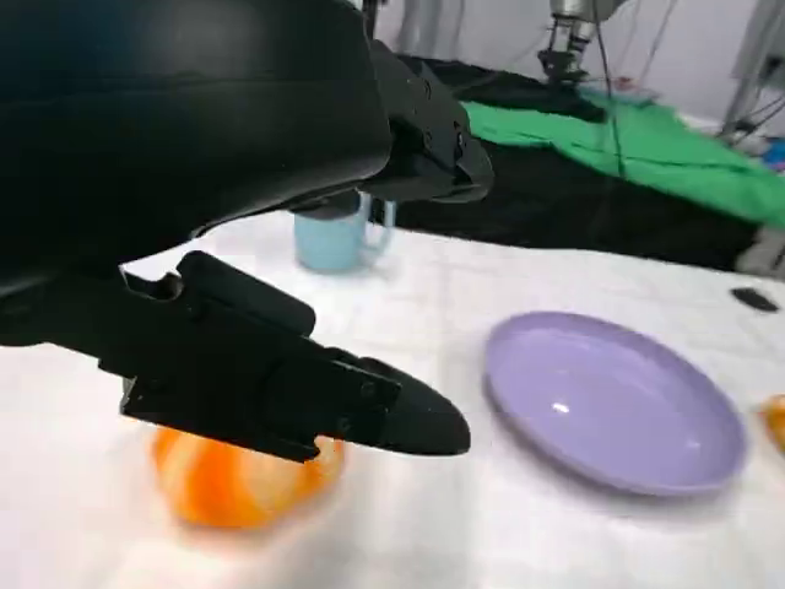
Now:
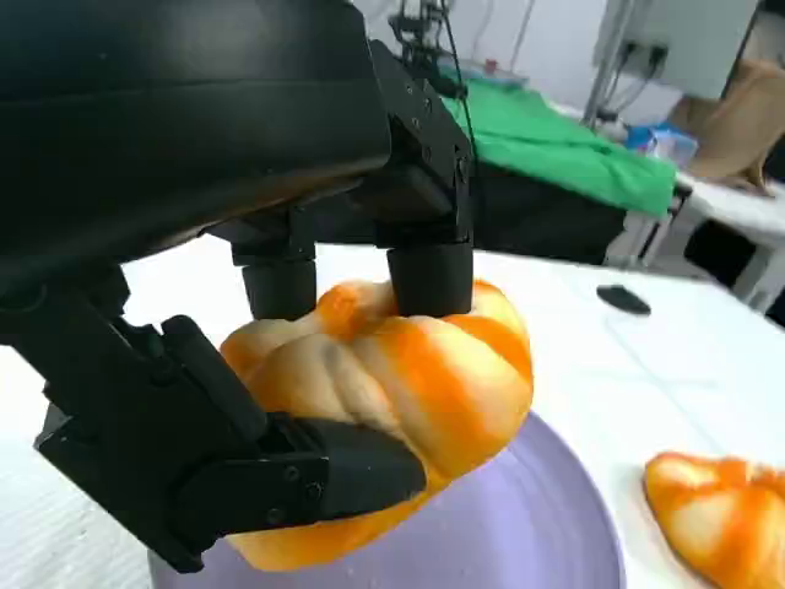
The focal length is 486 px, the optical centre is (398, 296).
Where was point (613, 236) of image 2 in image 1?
[745, 247]
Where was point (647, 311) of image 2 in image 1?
[774, 309]
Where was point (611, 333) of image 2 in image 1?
[740, 324]
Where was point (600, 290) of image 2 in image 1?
[730, 292]
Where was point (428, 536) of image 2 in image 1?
[618, 421]
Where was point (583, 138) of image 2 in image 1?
[720, 158]
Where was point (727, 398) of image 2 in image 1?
out of view
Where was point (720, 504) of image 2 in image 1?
out of view
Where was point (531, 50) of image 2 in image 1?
[664, 62]
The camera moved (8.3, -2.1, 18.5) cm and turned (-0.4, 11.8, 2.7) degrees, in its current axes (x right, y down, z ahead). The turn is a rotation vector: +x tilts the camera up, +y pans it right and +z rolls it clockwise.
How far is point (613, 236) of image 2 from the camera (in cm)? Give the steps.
Match in image 1: (745, 247)
Lens distortion: small
Without the rotation = (745, 247) rotated by (0.4, -11.8, -2.7) degrees = (609, 237)
Disparity in x = 609 - 613 = -4 px, too small to triangulate
Estimated depth ≈ 74.4 cm
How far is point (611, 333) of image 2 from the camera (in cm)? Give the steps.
Match in image 1: (740, 324)
Lens distortion: small
Without the rotation = (740, 324) rotated by (0.4, -11.8, -2.7) degrees = (608, 306)
Disparity in y = 306 - 333 = -27 px
Pixels from centre = 306 - 296 = 10 px
Depth = (focal length × move down - pixels from centre × move ahead) / disparity = (486 × (-2.1) - 10 × 18.5) / (-27) = (-1020.6 - 185) / (-27) = -1205.6 / (-27) = 44.7 cm
